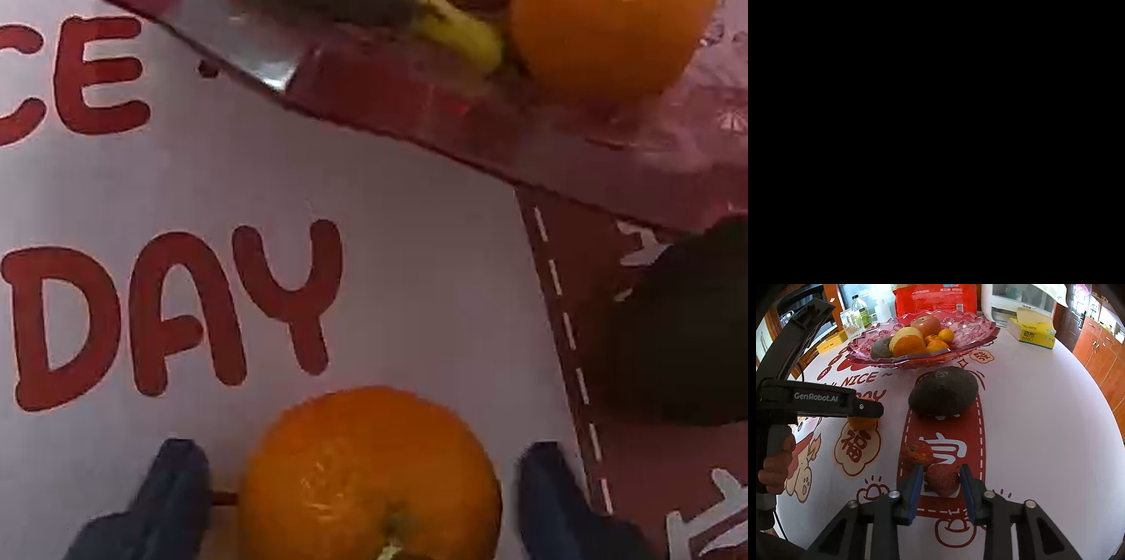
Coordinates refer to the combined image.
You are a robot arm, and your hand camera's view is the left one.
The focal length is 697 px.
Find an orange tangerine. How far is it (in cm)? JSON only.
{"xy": [370, 513], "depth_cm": 9.7}
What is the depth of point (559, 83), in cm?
11.9
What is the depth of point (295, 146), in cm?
15.1
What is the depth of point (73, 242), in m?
0.131
